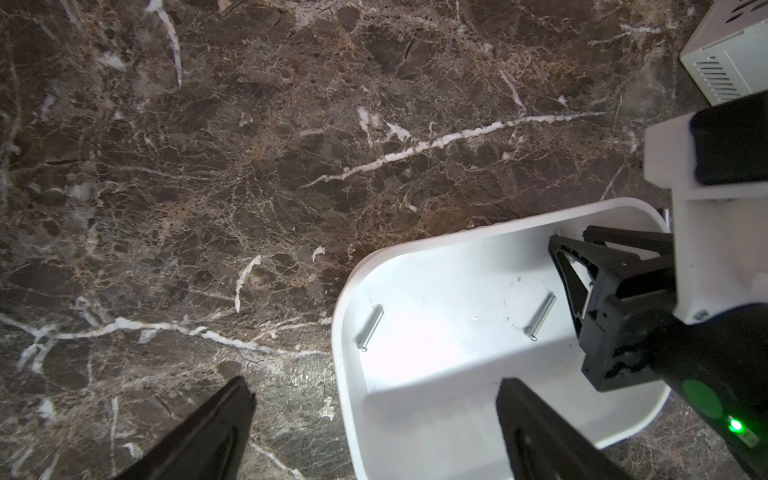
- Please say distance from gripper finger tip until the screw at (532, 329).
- 20.9 centimeters
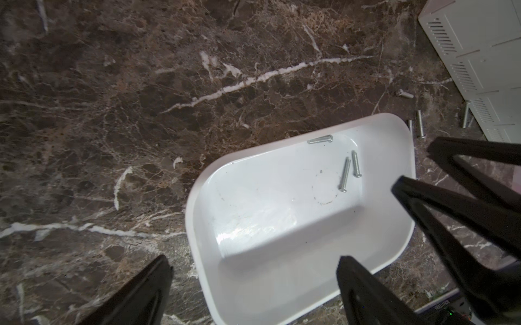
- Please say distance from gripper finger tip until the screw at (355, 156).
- 22.0 centimeters
